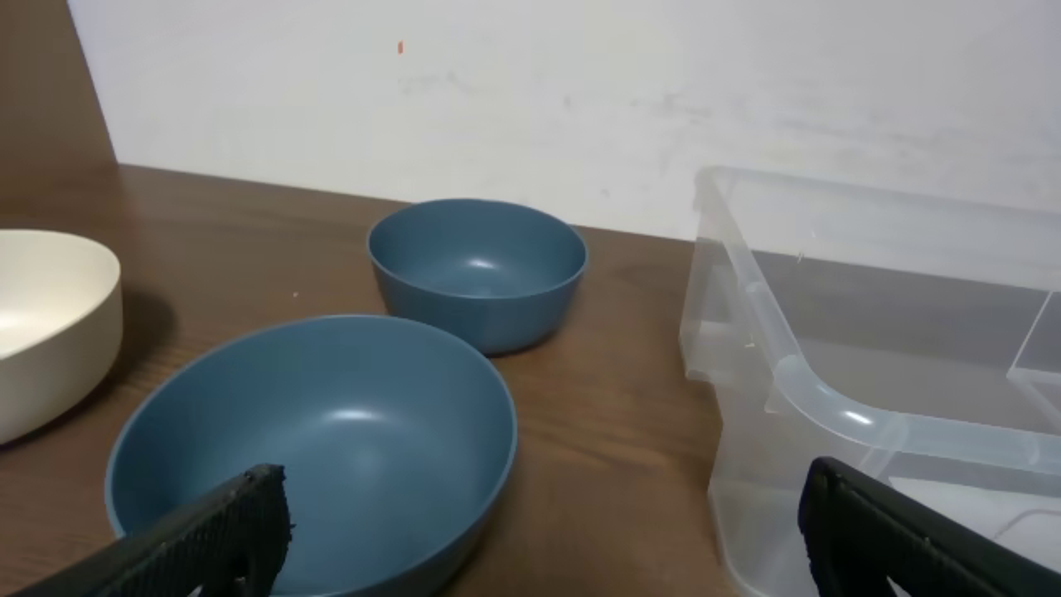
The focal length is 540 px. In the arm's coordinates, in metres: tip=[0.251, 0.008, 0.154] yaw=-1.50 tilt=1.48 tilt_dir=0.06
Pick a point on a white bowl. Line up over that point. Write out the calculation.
White bowl: pixel (60, 271)
Going straight down, the gripper lands: below the picture
Offset right in the picture ≈ -0.299 m
Offset up in the picture ≈ 0.243 m
Picture right, in the arm's axes = (cos(yaw), sin(yaw)) = (cos(-1.50), sin(-1.50)) = (0.071, -0.997)
Picture up, in the arm's axes = (-sin(yaw), cos(yaw)) = (0.997, 0.071)
Move = offset right · picture right + offset up · picture up = -0.299 · (0.071, -0.997) + 0.243 · (0.997, 0.071) = (0.221, 0.315) m
Goal = tip + move = (0.251, 0.008) + (0.221, 0.315) = (0.472, 0.323) m
Length of the move = √(0.221² + 0.315²) = 0.385 m
Already lined up (within 0.02 m)? 0.385 ≥ 0.02, so no
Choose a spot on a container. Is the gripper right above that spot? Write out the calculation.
Container: pixel (871, 320)
Going straight down, the gripper lands: below the picture
Offset right in the picture ≈ 0.292 m
Offset up in the picture ≈ 0.303 m
Picture right, in the arm's axes = (cos(yaw), sin(yaw)) = (cos(-1.50), sin(-1.50)) = (0.071, -0.997)
Picture up, in the arm's axes = (-sin(yaw), cos(yaw)) = (0.997, 0.071)
Move = offset right · picture right + offset up · picture up = 0.292 · (0.071, -0.997) + 0.303 · (0.997, 0.071) = (0.323, -0.270) m
Goal = tip + move = (0.251, 0.008) + (0.323, -0.270) = (0.574, -0.262) m
Length of the move = √(0.323² + (-0.270)²) = 0.421 m
Lined up (within 0.02 m)? 0.421 ≥ 0.02, so no
